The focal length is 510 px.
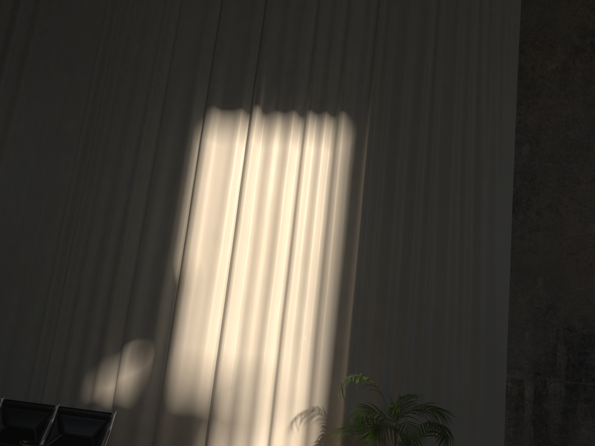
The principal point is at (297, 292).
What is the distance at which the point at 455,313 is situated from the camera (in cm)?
536

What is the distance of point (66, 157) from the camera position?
20.7 ft

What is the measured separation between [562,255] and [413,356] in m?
1.95

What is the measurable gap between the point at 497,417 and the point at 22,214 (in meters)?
5.91

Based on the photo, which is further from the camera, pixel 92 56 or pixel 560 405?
pixel 92 56

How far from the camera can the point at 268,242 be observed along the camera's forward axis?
5799 mm

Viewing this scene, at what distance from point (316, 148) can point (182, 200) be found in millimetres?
1693

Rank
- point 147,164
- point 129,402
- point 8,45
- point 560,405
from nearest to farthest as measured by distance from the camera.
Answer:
point 560,405, point 129,402, point 147,164, point 8,45

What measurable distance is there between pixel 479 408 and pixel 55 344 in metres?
4.69

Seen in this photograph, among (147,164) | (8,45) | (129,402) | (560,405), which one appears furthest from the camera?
(8,45)

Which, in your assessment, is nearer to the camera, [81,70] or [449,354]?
[449,354]

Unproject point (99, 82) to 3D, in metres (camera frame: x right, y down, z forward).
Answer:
(-2.51, -2.65, 6.47)

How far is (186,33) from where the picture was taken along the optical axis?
21.0 feet

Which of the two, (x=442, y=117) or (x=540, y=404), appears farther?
(x=442, y=117)

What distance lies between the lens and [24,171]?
6375mm

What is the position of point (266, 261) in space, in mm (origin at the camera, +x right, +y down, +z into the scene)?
(-351, -350, 5760)

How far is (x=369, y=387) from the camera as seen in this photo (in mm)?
5359

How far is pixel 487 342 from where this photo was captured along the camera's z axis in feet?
17.3

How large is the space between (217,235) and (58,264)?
1.92m

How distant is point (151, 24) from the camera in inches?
256

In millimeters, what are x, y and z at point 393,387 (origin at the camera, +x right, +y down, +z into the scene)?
(1002, 991, 5321)

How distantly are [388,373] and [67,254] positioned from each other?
4.00 metres

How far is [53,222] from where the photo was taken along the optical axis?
6.18 meters
